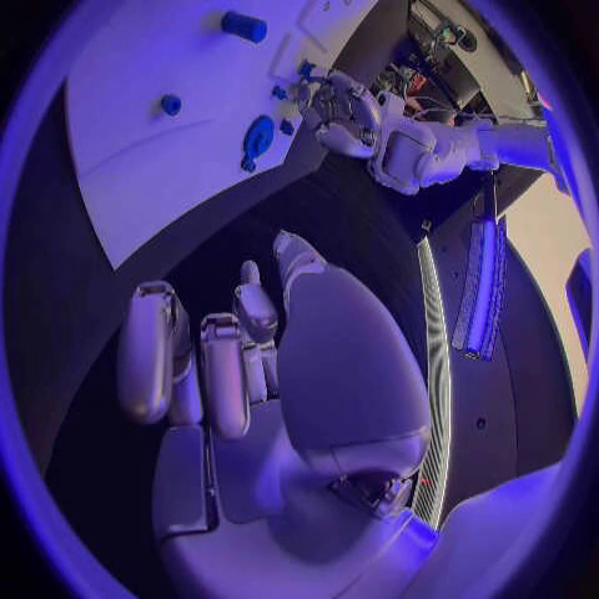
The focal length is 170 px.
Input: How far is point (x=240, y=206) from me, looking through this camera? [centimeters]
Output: About 36.8 centimeters.
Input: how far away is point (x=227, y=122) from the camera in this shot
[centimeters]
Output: Somewhere near 15.6 centimeters.
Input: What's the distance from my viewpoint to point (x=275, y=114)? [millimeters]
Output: Depth: 213 millimeters.
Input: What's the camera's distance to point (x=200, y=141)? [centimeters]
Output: 14.2 centimeters from the camera.
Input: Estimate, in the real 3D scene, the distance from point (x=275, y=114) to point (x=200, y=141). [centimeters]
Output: Approximately 14.4 centimeters.
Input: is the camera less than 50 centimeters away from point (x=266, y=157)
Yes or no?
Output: yes
